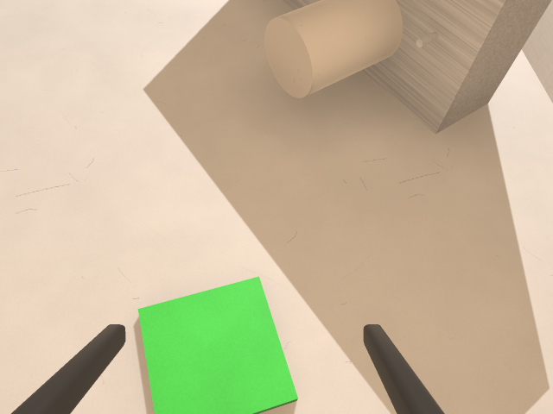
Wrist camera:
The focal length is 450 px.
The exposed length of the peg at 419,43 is 12 mm.
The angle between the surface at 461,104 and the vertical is 0 degrees.
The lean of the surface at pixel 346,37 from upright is 42 degrees.
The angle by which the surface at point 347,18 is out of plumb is 65 degrees.
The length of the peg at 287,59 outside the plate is 62 mm.
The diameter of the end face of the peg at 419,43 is 4 mm.
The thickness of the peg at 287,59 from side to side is 43 mm.
